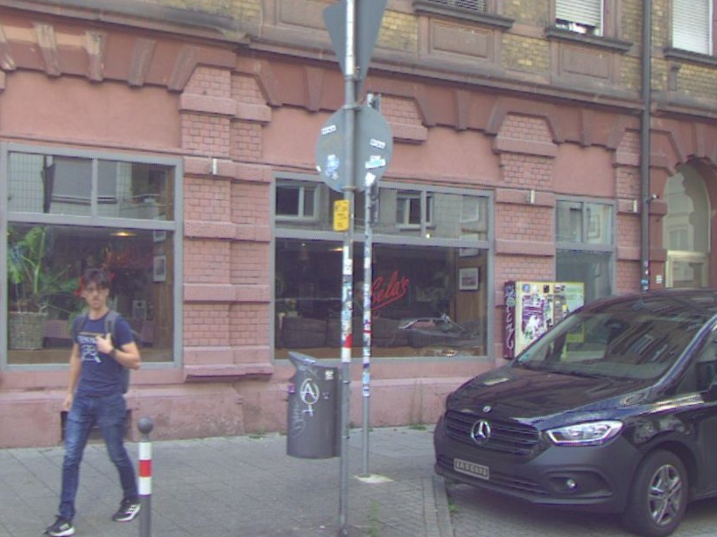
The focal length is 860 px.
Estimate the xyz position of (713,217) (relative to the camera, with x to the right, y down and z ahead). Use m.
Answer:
(5.66, -0.78, 15.44)

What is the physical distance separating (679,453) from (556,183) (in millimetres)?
6755

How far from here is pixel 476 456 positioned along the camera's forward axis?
22.8 feet

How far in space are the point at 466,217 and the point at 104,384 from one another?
25.4ft

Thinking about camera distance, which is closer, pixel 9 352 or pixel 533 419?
pixel 533 419

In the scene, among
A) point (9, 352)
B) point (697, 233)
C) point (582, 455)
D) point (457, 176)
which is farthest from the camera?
point (697, 233)

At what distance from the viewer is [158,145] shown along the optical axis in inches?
376

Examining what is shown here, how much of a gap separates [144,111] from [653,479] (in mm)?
6153

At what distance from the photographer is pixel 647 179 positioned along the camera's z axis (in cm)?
1432

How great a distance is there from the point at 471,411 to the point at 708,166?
9829 millimetres

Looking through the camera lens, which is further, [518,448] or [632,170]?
[632,170]

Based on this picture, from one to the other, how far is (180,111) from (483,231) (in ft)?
15.8

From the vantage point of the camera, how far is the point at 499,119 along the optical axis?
1270cm

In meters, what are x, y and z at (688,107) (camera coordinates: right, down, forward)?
(5.02, -2.40, 14.80)

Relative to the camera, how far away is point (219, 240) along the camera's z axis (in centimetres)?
992

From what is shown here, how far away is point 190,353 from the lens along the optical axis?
960 centimetres

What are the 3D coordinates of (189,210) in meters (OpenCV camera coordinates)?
(-1.92, -0.64, 9.66)

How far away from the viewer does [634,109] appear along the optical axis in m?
14.3

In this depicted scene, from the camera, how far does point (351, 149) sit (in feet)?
20.2

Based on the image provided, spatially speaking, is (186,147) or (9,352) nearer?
(9,352)

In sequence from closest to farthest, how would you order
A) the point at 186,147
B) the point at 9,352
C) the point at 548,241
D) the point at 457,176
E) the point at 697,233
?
the point at 9,352 < the point at 186,147 < the point at 457,176 < the point at 548,241 < the point at 697,233

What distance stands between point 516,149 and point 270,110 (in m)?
4.00

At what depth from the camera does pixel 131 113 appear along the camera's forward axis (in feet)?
30.9
